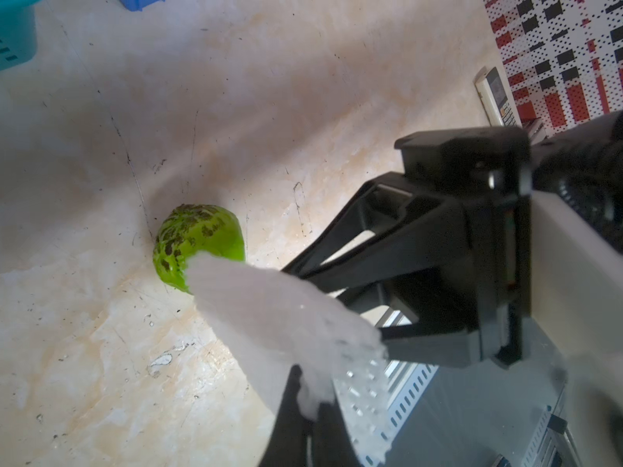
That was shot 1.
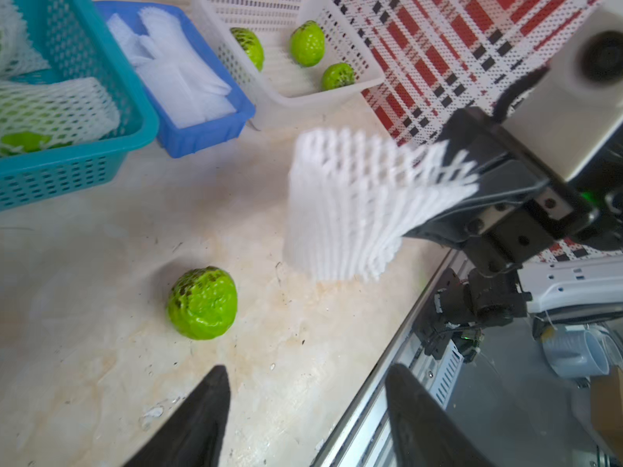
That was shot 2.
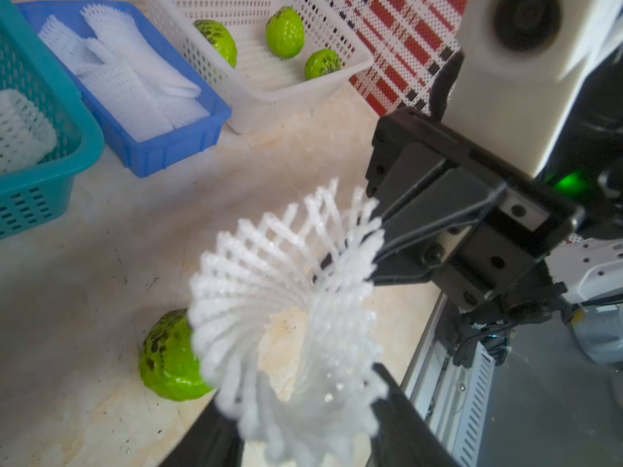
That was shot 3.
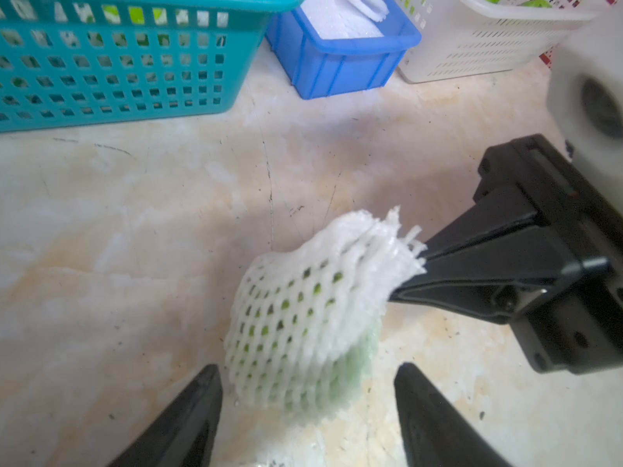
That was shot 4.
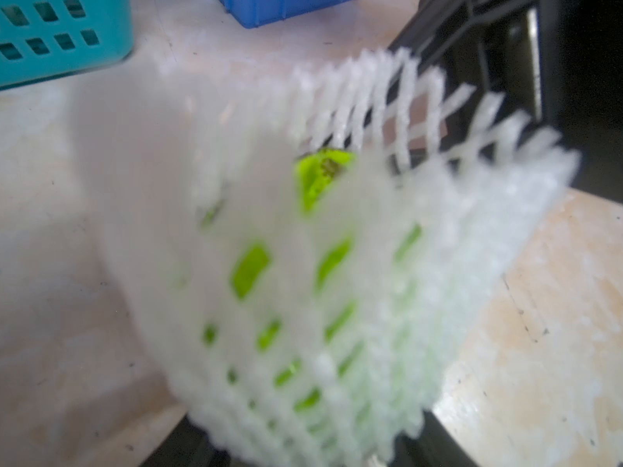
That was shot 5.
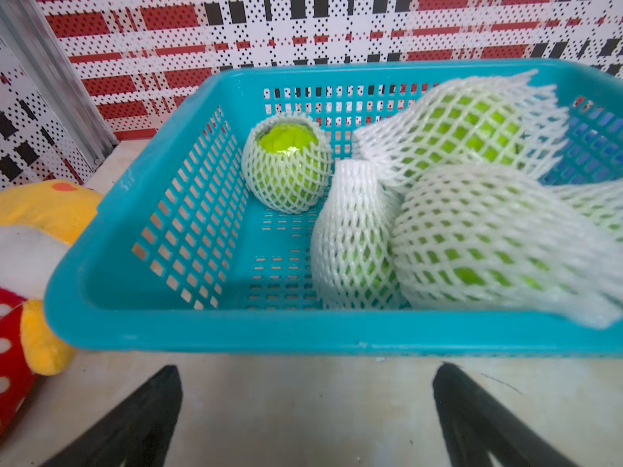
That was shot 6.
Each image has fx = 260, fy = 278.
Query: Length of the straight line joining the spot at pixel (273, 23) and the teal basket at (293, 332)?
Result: 39.8 cm
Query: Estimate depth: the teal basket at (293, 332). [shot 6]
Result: 8.3 cm
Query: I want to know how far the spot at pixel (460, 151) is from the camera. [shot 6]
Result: 15.4 cm
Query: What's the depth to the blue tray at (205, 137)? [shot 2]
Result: 35.5 cm
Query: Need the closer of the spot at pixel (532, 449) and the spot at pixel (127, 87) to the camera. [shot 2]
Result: the spot at pixel (127, 87)
